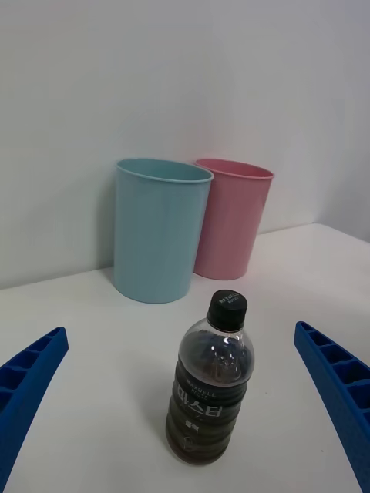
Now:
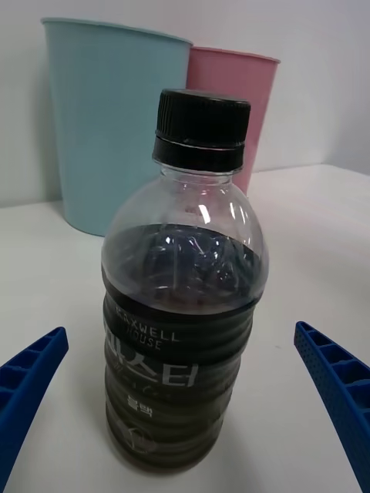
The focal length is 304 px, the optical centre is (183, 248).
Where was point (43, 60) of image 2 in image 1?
[108, 176]
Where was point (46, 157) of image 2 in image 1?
[101, 238]
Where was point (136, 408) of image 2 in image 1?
[189, 426]
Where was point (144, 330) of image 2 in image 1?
[200, 391]
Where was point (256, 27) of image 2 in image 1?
[258, 135]
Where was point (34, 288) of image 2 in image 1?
[105, 345]
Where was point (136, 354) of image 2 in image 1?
[195, 401]
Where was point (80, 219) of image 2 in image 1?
[128, 289]
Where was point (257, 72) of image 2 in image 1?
[257, 187]
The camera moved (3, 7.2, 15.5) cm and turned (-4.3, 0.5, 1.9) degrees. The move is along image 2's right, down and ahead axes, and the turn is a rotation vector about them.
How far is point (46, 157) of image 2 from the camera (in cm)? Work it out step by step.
Match in image 1: (101, 238)
Lens distortion: small
With the camera's turn undone = (101, 238) rotated by (4.3, -0.5, -1.9) degrees = (97, 218)
Shift in y = 218 - 157 = 61 px
Pixels from centre = 218 - 248 = -30 px
Depth = (focal length * move down - pixels from centre * move ahead) / shift = (304 * 7.2 - (-30) * 15.5) / 61 = (2188.8 - (-465)) / 61 = 2653.8 / 61 = 43.5 cm
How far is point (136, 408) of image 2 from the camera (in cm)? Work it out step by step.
Match in image 1: (189, 426)
Lens distortion: small
With the camera's turn undone = (189, 426) rotated by (4.3, -0.5, -1.9) degrees = (191, 396)
Shift in x = 191 - 136 = 55 px
Pixels from centre = 191 - 183 = 8 px
Depth = (focal length * move right - pixels from centre * move ahead) / shift = (304 * 3 - 8 * 15.5) / 55 = (912 - 124) / 55 = 788 / 55 = 14.3 cm
